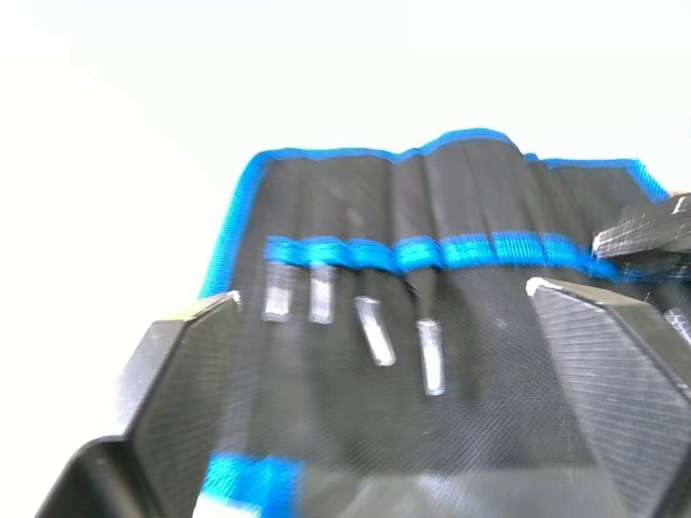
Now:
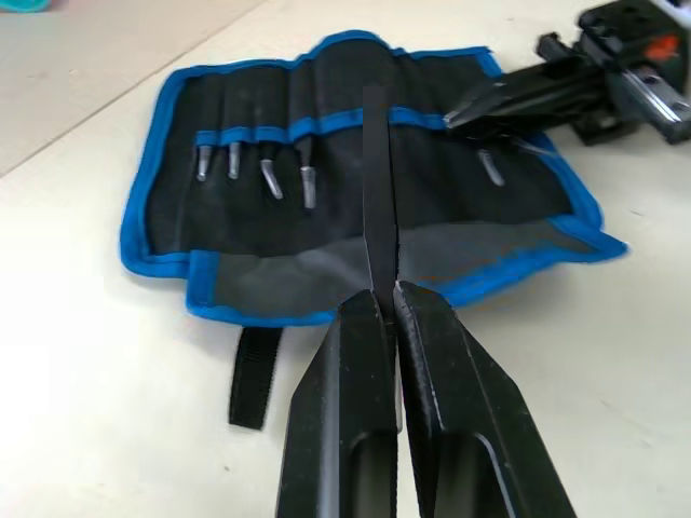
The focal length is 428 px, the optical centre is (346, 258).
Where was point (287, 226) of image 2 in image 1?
[400, 412]
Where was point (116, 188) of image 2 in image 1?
[165, 311]
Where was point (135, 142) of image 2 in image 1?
[197, 244]
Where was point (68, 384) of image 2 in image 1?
out of view
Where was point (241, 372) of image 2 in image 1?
out of view
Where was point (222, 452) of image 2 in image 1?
out of view
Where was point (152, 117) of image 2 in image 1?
[223, 211]
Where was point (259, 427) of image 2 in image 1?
out of view
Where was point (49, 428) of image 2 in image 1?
out of view
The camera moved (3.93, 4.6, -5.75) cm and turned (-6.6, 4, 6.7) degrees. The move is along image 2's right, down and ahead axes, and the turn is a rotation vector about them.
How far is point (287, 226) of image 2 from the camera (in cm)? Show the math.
Same point in image 1: (400, 412)
Lens distortion: small
Corrected for the turn = (400, 412) rotated by (6.6, -4, -6.7) degrees = (383, 352)
Parallax in y = 352 - 226 = 126 px
Pixels from centre = 352 - 258 = 94 px
Depth = (focal length * move down - pixels from centre * move ahead) / parallax = (428 * 4.6 - 94 * (-5.75)) / 126 = (1968.8 - (-540.5)) / 126 = 2509.3 / 126 = 19.9 cm
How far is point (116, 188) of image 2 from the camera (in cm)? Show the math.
Same point in image 1: (165, 311)
Lens distortion: small
Corrected for the turn = (165, 311) rotated by (6.6, -4, -6.7) degrees = (136, 285)
Parallax in y = 285 - 188 = 97 px
Pixels from centre = 285 - 258 = 27 px
Depth = (focal length * move down - pixels from centre * move ahead) / parallax = (428 * 4.6 - 27 * (-5.75)) / 97 = (1968.8 - (-155.25)) / 97 = 2124.05 / 97 = 21.9 cm
